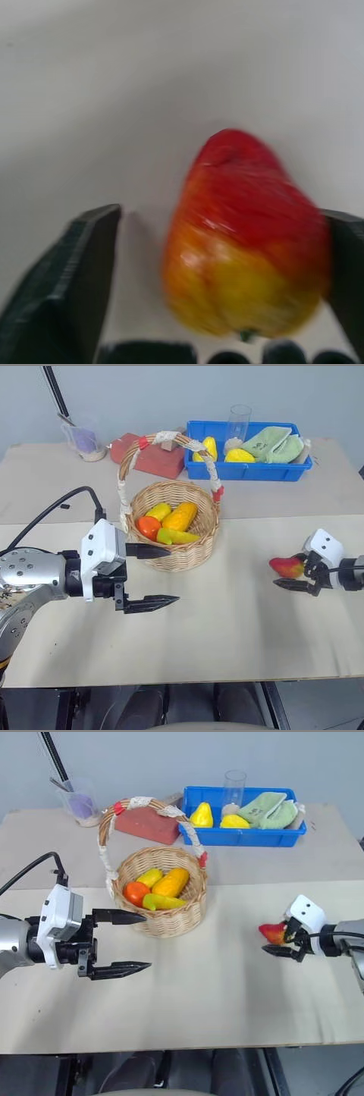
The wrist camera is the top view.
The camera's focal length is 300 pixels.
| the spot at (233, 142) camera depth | 10.2 centimetres |
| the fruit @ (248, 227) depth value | 7.2 centimetres |
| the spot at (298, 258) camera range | 7.2 centimetres |
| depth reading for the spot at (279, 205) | 7.7 centimetres |
